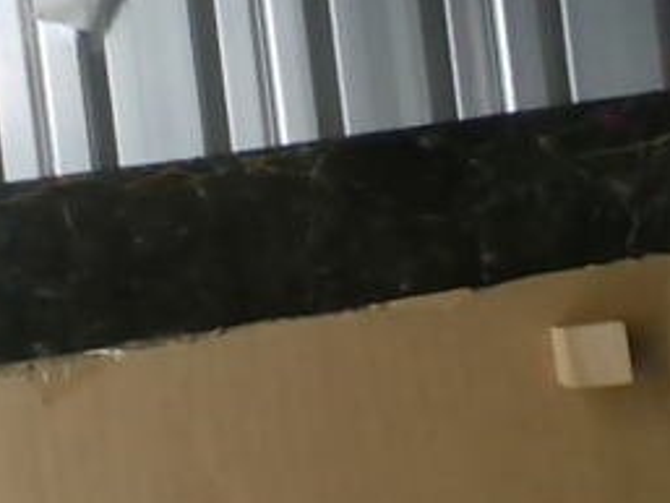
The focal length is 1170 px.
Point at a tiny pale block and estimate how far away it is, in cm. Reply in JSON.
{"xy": [593, 345], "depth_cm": 37.8}
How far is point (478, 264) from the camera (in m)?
0.404
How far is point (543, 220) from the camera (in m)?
0.404
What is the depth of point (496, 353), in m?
0.398
